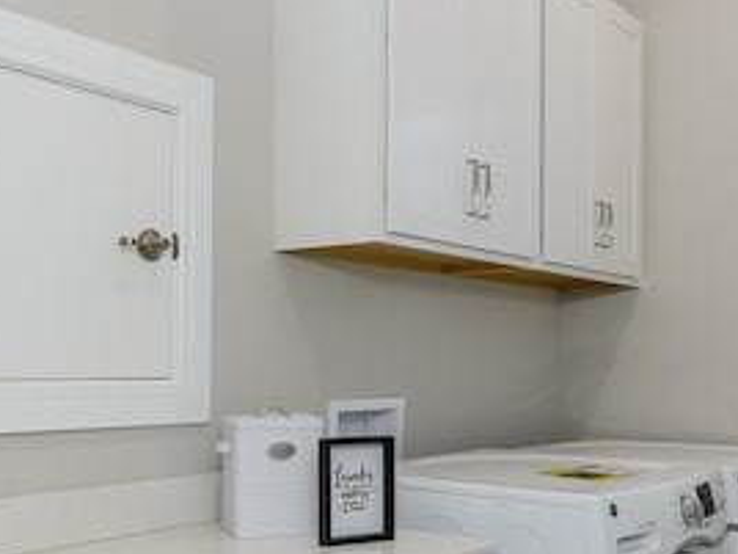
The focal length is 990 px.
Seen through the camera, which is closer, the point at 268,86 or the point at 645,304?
the point at 268,86

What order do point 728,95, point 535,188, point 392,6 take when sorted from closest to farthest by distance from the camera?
point 392,6 → point 535,188 → point 728,95

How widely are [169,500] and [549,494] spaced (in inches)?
28.3

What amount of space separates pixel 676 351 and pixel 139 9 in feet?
6.29

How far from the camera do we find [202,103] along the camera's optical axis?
1996 millimetres

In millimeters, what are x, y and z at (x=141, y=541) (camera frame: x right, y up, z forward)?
(-406, -474, 1740)

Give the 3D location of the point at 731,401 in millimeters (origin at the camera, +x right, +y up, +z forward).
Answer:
(1070, -369, 2901)

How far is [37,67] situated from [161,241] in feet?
1.25

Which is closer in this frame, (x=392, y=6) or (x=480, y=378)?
(x=392, y=6)

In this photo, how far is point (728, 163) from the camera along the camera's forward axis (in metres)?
2.97

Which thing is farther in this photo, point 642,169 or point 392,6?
point 642,169

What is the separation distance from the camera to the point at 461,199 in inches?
88.1

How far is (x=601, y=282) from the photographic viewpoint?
2983 millimetres

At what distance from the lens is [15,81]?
1.67 m

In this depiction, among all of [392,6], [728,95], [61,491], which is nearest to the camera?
[61,491]

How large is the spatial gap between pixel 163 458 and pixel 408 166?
778 mm

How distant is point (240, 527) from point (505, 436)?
1.35 metres

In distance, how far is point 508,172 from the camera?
2.42m

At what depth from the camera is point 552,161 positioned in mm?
2606

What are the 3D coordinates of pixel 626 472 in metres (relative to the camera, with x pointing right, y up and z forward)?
(0.56, -0.43, 2.14)

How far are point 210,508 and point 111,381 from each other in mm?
353

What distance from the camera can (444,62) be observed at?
220cm

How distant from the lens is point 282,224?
2156 mm
